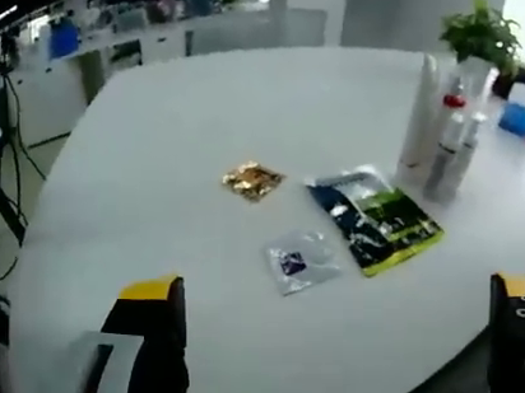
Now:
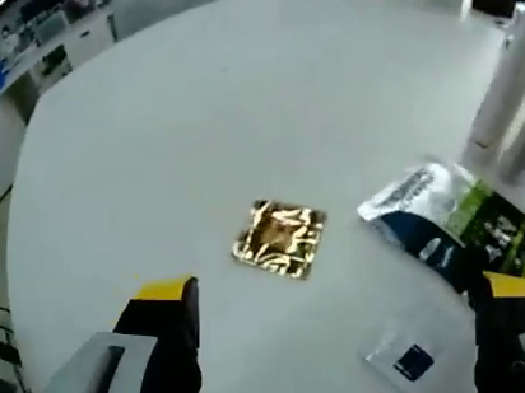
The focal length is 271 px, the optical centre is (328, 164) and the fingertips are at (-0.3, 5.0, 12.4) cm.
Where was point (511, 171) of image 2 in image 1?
[426, 186]
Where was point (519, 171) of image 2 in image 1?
[432, 187]
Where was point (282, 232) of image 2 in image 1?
[255, 178]
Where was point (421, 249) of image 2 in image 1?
[332, 209]
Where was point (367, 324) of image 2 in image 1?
[277, 233]
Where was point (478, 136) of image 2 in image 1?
[403, 158]
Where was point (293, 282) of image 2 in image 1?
[248, 201]
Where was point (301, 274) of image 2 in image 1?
[255, 199]
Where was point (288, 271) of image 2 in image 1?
[248, 196]
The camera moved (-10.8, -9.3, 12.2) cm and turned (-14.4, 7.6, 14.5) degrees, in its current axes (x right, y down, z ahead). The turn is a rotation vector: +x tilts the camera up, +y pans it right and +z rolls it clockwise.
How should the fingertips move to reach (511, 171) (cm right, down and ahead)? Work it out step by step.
In image 1: (426, 186)
Lens distortion: too large to triangulate
Estimated depth ≈ 23.2 cm
Right of the camera ≈ 18.8 cm
Down from the camera ≈ 0.7 cm
From the fingertips = (right, down, depth) - fingertips = (18.8, 0.7, 23.2) - (-0.3, 5.0, 12.4) = (19.1, -4.3, 10.8) cm
If I closed now, would that point be between the fingertips? no
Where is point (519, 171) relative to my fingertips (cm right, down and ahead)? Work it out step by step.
In image 1: (432, 187)
Lens distortion: too large to triangulate
Estimated depth ≈ 22.4 cm
Right of the camera ≈ 19.3 cm
Down from the camera ≈ 0.7 cm
From the fingertips = (right, down, depth) - fingertips = (19.3, 0.7, 22.4) - (-0.3, 5.0, 12.4) = (19.6, -4.3, 10.0) cm
If I closed now, would that point be between the fingertips? no
